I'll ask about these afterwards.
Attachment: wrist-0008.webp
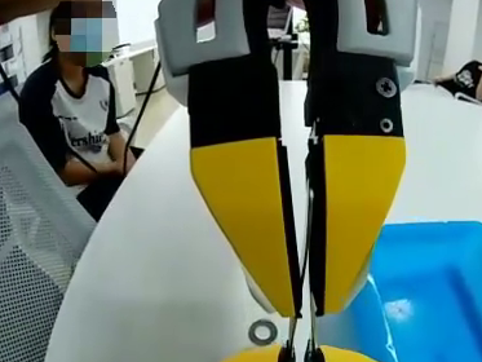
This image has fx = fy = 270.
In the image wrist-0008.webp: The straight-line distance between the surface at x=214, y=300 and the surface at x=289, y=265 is 14.4 cm.
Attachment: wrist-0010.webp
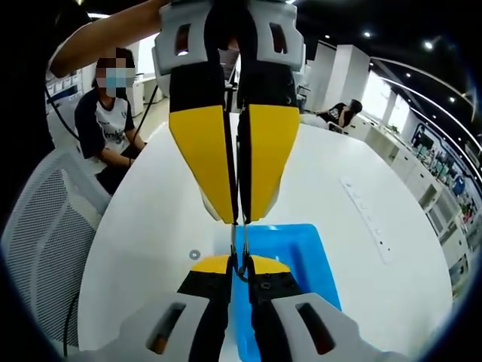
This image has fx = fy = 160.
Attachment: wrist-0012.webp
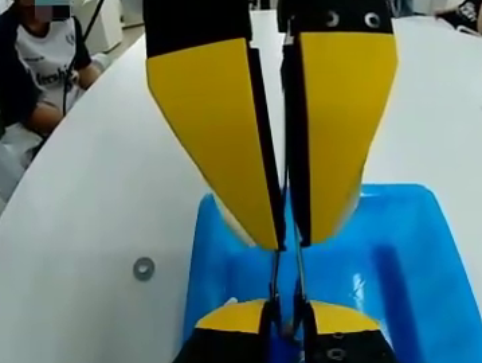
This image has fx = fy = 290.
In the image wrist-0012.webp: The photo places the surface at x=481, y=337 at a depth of 7.0 cm.
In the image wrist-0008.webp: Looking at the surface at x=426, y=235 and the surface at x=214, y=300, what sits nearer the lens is the surface at x=426, y=235.
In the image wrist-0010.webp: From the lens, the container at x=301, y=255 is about 21.8 cm away.
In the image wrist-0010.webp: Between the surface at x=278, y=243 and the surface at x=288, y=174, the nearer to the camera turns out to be the surface at x=278, y=243.
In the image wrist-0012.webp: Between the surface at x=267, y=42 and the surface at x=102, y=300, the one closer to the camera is the surface at x=102, y=300.
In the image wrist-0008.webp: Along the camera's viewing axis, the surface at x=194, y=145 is 6.5 cm out.
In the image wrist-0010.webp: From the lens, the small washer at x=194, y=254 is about 20.8 cm away.
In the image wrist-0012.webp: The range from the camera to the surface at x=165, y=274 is 17.0 cm.
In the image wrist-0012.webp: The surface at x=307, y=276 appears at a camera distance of 15.6 cm.
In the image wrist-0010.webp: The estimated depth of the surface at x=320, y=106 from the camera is 379.3 cm.
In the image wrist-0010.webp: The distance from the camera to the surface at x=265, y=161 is 6.0 cm.
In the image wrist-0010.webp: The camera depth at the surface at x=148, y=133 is 201.4 cm.
